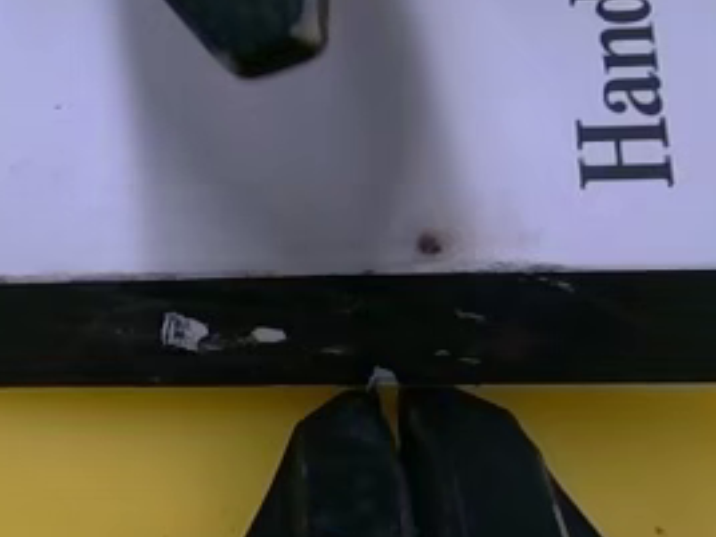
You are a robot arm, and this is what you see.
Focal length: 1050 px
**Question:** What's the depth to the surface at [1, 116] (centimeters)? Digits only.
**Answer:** 10.0

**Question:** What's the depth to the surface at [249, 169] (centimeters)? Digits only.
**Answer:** 9.7

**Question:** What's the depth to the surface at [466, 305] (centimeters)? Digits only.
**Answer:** 9.4

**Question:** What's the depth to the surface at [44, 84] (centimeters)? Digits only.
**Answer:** 10.1

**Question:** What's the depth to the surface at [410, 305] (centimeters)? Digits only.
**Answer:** 9.4

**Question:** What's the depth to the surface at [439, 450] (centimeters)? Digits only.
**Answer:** 8.6

